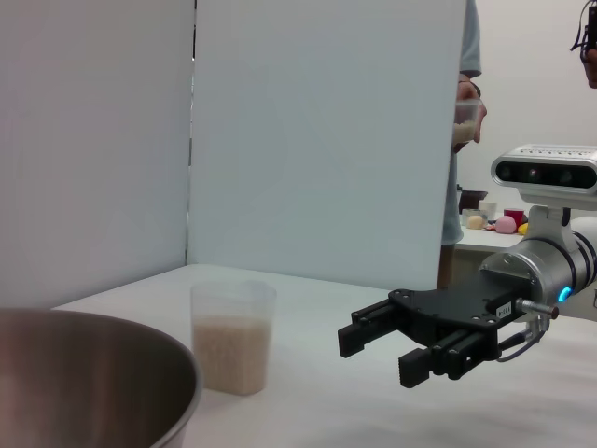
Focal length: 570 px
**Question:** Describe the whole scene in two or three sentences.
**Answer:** A white table holds a shiny metal bowl and a clear cup partly filled with pale beige material, with a robot arm and its black two-fingered gripper on the right. Plain white panels stand behind the table. Beyond them, a partly hidden person holds a clear container near another table with assorted colourful items.

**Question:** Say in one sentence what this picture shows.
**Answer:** A robot arm with a black gripper reaches over a white table that holds a clear cup of grain-like material and a metal bowl.

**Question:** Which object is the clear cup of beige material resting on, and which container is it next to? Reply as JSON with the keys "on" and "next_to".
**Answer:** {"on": "white table", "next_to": "metal bowl"}

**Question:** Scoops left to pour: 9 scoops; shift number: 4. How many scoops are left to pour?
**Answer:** There are 9 scoops left to pour.

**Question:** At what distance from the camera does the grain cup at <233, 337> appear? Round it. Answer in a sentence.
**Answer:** I'd say 42 cm.

